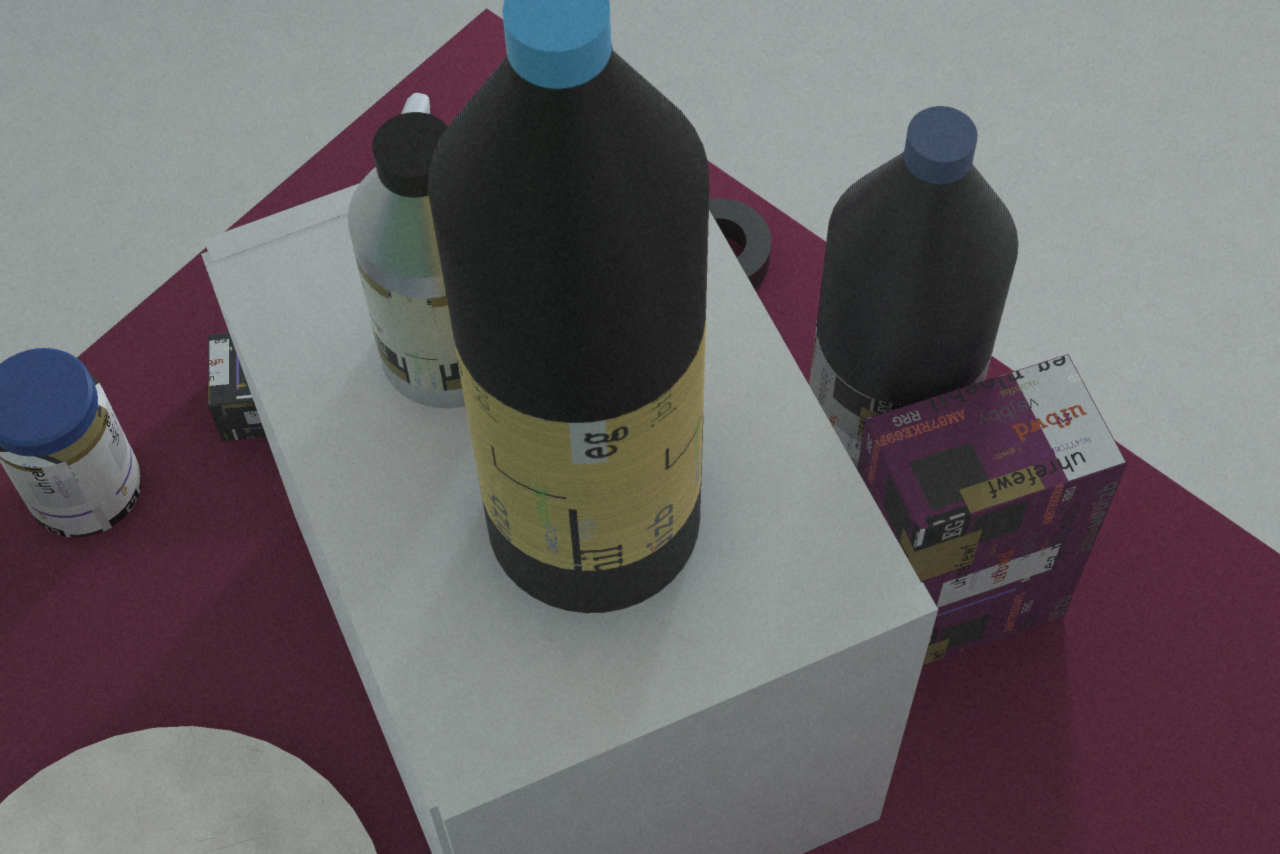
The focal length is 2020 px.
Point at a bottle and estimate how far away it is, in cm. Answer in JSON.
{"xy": [911, 279], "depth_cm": 90.2}
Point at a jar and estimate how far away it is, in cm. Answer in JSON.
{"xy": [64, 444], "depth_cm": 104.0}
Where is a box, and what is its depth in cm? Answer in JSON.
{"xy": [995, 497], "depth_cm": 93.1}
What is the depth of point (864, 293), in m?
0.916
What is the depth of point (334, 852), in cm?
101.7
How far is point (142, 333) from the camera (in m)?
1.189
